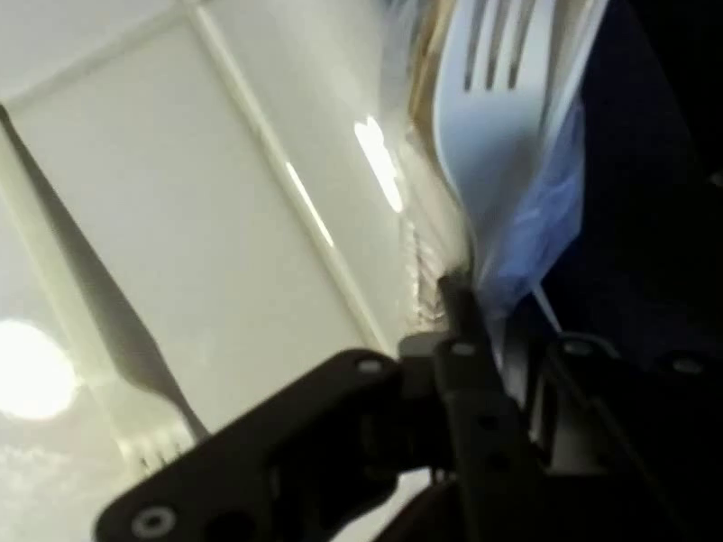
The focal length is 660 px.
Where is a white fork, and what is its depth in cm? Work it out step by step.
Pixel: (489, 110)
Endpoints: (436, 82), (546, 94)
Apparent size = sqrt((546 - 436)^2 + (94 - 82)^2) = 111 px
Physical size: about 2.6 cm
Distance from the camera = focal length * physical size / apparent size = 660 * 2.6 / 111 = 15.5 cm
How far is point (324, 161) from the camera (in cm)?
19.9
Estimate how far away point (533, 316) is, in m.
0.144
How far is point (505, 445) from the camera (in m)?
0.093
